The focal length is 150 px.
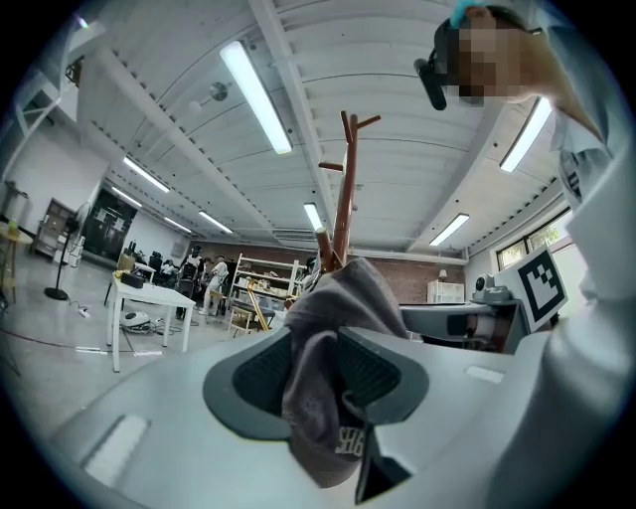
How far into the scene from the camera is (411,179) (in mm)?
1870

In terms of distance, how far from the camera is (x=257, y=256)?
475.3 centimetres

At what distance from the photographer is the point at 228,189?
8.654ft

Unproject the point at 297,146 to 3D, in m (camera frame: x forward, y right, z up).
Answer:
(1.757, -0.276, 1.441)

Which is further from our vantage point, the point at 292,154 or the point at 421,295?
the point at 421,295

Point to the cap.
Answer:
(322, 397)

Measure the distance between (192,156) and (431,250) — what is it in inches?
224.93

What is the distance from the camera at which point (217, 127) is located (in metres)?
1.46

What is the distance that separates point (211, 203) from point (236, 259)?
2.11 meters

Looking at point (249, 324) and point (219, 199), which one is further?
point (219, 199)

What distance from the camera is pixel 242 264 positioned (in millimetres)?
4593

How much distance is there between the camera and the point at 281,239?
4.40 meters

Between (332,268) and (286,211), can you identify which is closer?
(332,268)

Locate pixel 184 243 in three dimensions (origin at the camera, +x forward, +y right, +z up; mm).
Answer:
(4576, -5065, 410)

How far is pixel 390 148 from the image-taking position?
1.52m

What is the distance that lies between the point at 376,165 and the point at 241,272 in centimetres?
450.4

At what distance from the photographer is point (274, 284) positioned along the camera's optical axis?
4.18m

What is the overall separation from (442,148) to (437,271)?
11.381 ft
